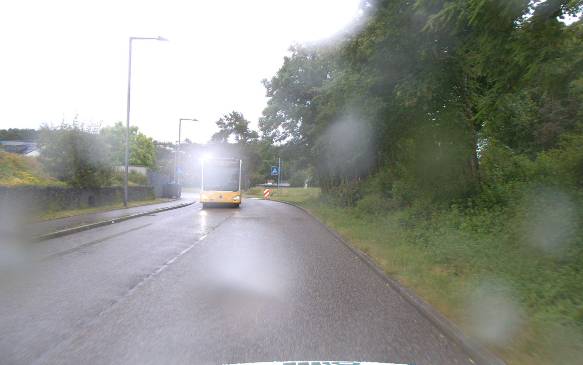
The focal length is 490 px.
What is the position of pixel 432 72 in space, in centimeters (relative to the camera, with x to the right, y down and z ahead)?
(338, -253, 1220)

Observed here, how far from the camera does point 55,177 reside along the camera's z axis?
20568mm

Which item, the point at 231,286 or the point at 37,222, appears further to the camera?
the point at 37,222

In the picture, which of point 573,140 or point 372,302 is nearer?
point 372,302

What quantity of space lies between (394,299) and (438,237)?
3.88 metres

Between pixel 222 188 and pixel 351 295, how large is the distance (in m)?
24.6

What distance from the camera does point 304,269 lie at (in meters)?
8.68

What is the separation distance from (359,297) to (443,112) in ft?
23.1

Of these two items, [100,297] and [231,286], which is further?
[231,286]

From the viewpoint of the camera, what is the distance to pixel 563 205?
10042mm

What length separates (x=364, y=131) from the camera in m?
20.1

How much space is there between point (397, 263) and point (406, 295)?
5.65 ft

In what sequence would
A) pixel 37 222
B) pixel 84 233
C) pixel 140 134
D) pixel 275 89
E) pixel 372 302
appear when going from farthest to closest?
pixel 140 134 > pixel 275 89 > pixel 37 222 > pixel 84 233 > pixel 372 302

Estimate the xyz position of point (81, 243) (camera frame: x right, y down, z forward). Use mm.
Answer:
(-5186, 1476, 11848)

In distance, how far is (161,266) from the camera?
8811mm

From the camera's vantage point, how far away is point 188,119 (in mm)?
53812

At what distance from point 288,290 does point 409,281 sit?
5.78 ft

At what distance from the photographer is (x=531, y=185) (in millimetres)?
11380

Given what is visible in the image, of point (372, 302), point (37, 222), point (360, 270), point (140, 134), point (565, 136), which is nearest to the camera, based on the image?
point (372, 302)

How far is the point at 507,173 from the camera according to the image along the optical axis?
14.9 metres

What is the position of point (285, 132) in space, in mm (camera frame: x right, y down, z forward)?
(-803, -3259, 35571)

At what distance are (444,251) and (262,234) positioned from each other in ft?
22.4

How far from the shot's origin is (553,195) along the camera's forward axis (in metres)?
11.0
